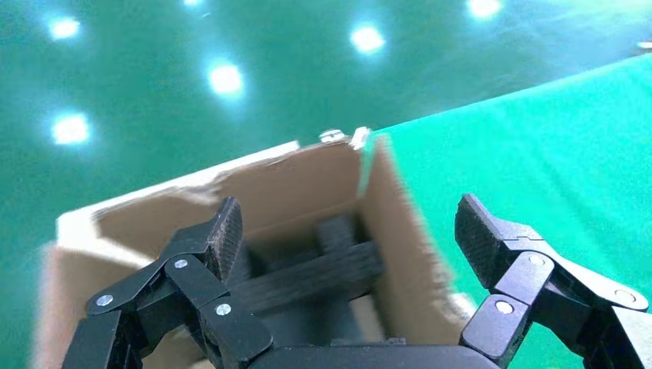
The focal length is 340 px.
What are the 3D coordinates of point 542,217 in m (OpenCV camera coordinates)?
(0.305, 0.042, 0.470)

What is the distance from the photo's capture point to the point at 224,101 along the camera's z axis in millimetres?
536

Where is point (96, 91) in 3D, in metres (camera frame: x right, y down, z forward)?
(-0.375, -0.159, 0.540)

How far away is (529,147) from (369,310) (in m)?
0.350

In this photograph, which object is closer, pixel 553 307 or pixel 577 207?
pixel 553 307

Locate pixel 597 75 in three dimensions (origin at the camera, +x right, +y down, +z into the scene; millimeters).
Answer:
(457, -191, 559)

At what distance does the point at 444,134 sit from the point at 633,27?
0.437 meters

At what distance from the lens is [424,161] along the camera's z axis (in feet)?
1.636

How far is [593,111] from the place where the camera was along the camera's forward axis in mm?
534

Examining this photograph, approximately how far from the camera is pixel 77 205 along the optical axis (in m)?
0.470

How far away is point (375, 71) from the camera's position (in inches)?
22.04

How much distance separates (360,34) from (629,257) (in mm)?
525

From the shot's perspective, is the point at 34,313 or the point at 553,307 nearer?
the point at 553,307

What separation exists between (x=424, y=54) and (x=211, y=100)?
14.46 inches

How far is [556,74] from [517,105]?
10.3cm

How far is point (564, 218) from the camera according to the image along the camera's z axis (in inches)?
18.50

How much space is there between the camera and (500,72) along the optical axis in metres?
0.563

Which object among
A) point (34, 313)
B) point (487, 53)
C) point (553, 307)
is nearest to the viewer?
point (553, 307)

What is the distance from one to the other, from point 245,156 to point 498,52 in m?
0.467

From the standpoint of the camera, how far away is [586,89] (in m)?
0.549

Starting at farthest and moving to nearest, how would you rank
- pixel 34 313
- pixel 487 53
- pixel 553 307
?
pixel 487 53 > pixel 34 313 > pixel 553 307

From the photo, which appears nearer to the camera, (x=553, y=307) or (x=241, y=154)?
(x=553, y=307)

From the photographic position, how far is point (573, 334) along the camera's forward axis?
0.099m
